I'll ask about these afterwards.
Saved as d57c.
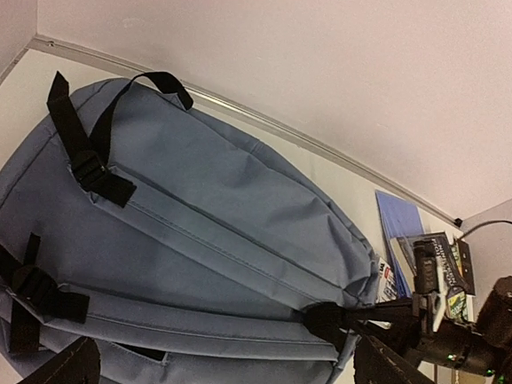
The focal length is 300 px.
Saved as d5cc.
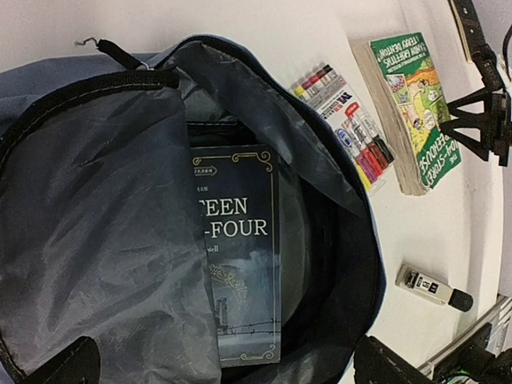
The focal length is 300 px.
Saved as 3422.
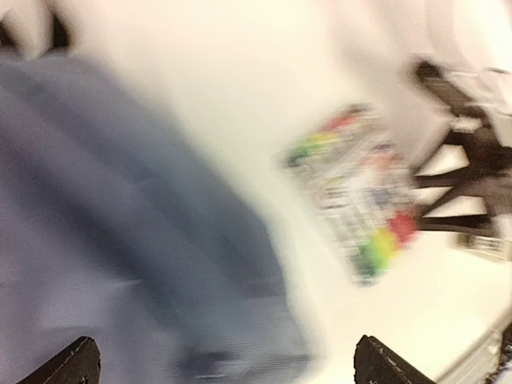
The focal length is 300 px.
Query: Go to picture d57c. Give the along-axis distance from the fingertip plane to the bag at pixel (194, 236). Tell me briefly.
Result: 20.0 cm ahead.
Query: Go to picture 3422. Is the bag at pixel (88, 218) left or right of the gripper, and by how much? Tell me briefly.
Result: Estimate: 11.0 cm to the left.
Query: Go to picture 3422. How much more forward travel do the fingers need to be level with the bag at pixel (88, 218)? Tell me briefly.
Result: 12.5 cm in the pointing direction.
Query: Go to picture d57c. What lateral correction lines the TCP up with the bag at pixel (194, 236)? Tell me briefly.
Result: That's 3.7 cm to the left.
